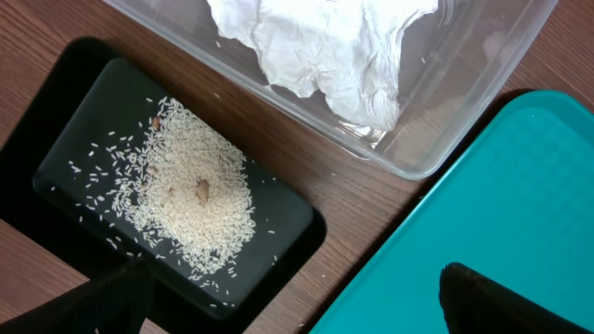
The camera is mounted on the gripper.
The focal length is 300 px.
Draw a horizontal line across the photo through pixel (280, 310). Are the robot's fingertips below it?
no
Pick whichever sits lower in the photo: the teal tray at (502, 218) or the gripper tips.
the gripper tips
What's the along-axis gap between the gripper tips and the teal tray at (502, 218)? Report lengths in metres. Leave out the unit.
0.184
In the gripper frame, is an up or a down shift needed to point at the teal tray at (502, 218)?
down
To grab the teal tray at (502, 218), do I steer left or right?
right
